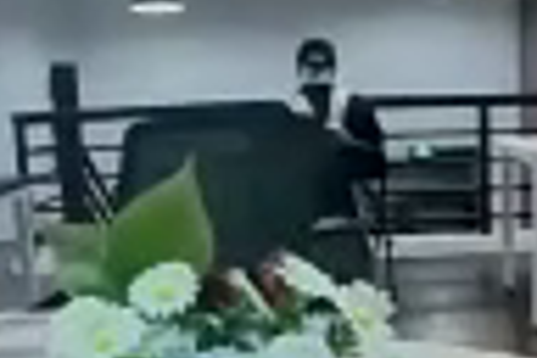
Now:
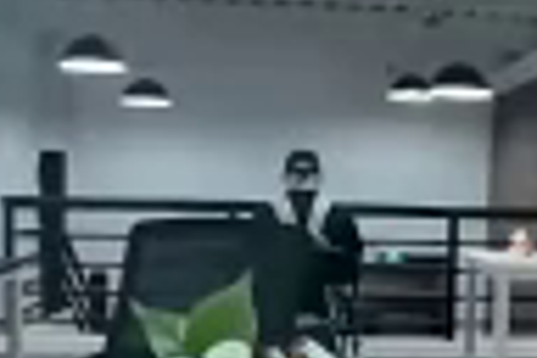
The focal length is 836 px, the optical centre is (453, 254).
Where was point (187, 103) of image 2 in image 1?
[199, 4]
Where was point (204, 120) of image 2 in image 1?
[217, 19]
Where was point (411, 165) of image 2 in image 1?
[436, 51]
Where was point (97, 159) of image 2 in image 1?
[109, 67]
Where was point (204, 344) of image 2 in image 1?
[130, 271]
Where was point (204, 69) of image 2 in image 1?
out of view
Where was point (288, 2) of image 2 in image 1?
out of view
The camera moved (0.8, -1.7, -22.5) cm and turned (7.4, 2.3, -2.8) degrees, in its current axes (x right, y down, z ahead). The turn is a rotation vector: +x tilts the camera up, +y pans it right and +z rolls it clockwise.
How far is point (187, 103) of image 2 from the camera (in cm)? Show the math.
In image 1: (199, 4)
Lens distortion: too large to triangulate
Estimated depth ≈ 536.3 cm
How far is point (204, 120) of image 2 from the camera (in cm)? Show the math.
In image 1: (217, 19)
Lens distortion: too large to triangulate
Estimated depth ≈ 539.7 cm
